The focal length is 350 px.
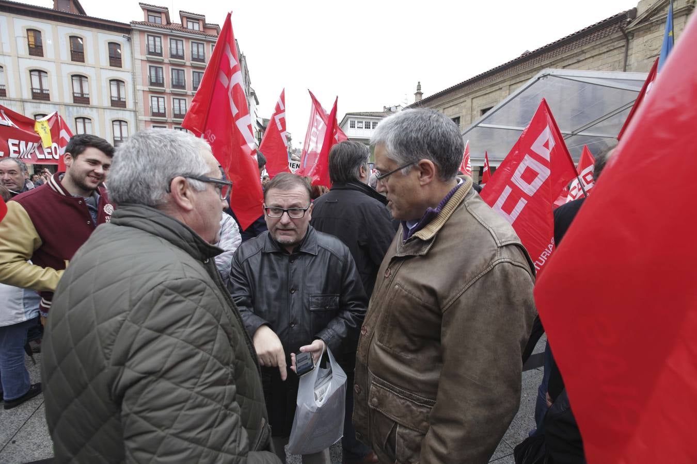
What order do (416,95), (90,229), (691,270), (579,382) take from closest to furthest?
(691,270), (579,382), (90,229), (416,95)

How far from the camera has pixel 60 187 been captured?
2.73m

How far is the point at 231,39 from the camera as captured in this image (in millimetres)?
3170

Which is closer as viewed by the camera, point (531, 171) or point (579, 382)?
point (579, 382)

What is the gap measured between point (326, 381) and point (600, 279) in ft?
5.79

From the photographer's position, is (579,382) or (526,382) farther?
(526,382)

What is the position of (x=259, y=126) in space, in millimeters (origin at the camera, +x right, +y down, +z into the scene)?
(-15327, -18171, 60875)

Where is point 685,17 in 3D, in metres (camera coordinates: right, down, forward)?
(8.82, -5.63, 9.27)

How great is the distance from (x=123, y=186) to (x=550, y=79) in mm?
7261

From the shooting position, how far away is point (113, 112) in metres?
31.7

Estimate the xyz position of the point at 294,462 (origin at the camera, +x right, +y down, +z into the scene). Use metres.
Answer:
(-0.42, 1.78, 2.73)

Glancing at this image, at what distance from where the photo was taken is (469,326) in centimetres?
123

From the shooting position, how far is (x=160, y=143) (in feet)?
4.18

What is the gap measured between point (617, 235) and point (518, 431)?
3235mm

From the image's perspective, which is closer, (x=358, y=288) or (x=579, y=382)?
(x=579, y=382)

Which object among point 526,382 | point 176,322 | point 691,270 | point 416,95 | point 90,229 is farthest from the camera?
point 416,95

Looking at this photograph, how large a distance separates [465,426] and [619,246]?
3.17ft

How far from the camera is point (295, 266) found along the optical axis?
7.04 feet

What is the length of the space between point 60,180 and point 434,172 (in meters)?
2.93

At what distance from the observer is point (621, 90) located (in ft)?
21.9

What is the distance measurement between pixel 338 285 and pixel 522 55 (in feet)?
63.3

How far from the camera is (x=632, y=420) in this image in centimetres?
55

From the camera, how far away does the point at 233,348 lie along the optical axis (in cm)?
114
